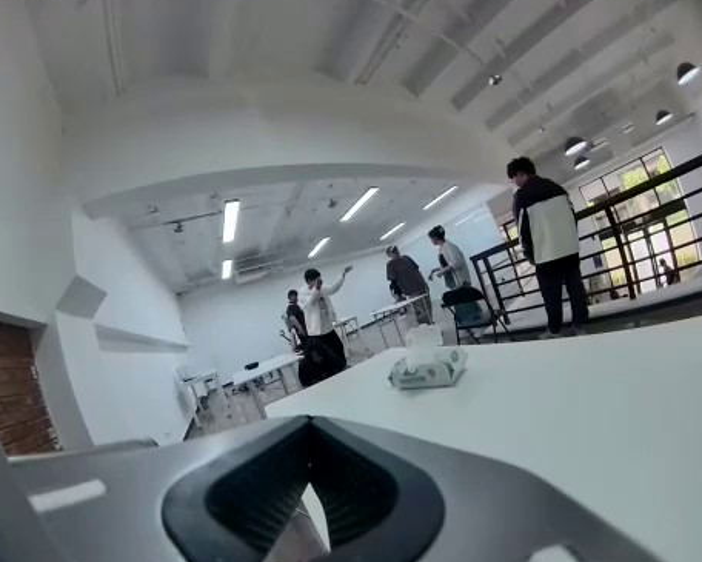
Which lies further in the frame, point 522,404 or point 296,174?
point 296,174

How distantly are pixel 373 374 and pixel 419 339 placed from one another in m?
0.238

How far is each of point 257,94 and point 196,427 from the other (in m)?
4.239

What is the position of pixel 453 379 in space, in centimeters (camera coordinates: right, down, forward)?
(21.9, 20.0, 45.0)

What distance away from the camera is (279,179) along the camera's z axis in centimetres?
169.8

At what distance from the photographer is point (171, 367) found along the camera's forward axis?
9.667 feet

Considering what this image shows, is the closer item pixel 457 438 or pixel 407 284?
pixel 457 438

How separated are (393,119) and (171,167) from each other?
2.469m

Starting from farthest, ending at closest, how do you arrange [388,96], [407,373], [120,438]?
[388,96] → [120,438] → [407,373]

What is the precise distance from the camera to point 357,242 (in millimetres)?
5695

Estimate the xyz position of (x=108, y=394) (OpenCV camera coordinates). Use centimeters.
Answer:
(-135.4, 62.6, 78.9)

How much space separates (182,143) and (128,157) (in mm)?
370

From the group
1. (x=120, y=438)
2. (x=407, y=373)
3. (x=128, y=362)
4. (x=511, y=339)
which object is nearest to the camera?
(x=407, y=373)

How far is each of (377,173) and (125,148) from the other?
2.135 metres

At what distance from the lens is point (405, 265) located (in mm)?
3410

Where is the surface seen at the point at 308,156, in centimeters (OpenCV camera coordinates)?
(-30.8, -98.9, 171.4)

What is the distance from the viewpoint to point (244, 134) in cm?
147.9

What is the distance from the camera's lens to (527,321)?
7.627ft

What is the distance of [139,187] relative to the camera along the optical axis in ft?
3.298

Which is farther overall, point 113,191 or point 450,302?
point 450,302

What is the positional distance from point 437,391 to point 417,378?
0.055 meters

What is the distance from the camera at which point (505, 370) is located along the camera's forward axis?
43.1 cm

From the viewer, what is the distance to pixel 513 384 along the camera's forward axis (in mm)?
370
